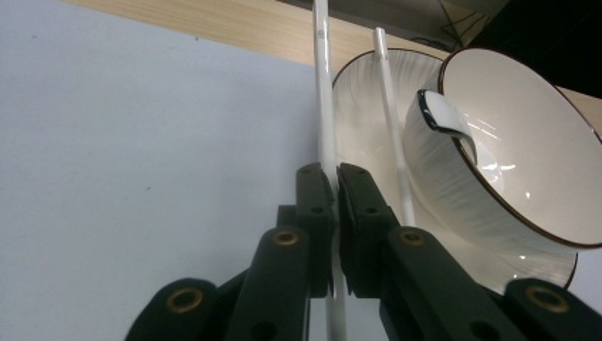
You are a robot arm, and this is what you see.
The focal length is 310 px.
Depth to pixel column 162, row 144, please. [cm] 16.0
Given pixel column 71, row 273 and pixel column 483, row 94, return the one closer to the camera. pixel column 71, row 273
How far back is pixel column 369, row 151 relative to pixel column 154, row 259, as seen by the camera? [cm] 6.6
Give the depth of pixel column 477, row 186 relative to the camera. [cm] 12.6
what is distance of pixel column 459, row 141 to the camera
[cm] 12.9
